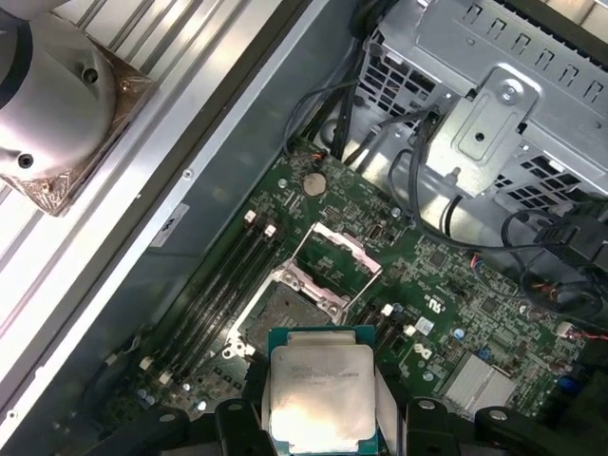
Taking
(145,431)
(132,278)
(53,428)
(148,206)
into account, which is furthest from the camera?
(53,428)

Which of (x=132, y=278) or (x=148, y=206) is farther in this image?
(x=132, y=278)

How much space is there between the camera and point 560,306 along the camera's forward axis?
1.028 ft

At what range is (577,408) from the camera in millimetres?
286

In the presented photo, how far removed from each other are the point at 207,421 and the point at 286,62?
165mm

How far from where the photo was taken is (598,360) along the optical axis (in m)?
0.299

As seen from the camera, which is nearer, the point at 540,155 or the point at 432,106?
the point at 540,155

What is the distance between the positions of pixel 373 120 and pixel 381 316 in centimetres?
17.8

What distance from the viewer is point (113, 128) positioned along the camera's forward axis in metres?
0.349

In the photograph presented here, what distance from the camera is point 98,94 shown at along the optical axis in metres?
0.329

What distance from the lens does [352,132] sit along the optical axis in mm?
349

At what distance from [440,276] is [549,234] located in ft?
0.290

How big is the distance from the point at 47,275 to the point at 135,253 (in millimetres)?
242

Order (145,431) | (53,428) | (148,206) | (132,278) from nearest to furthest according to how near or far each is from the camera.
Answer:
(145,431), (148,206), (132,278), (53,428)

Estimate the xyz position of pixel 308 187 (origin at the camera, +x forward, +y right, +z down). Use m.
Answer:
(0.322, 0.006, -0.038)

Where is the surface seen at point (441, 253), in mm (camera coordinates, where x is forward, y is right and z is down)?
(322, 119, 18)

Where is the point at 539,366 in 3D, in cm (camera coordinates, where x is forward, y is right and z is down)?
(31.3, 19.9, 11.2)

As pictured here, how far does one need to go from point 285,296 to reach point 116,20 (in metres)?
0.319

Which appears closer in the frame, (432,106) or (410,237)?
(432,106)

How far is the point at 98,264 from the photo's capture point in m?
0.176

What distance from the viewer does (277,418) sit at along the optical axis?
0.501 feet

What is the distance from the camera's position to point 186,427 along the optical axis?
0.105m

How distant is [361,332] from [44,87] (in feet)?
0.960
